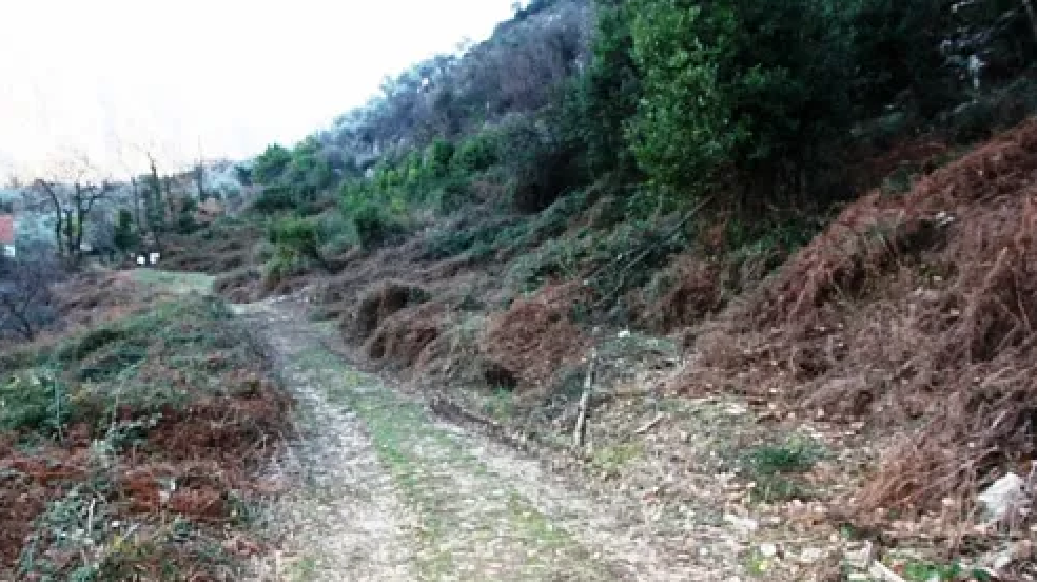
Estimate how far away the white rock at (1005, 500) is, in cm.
371.5
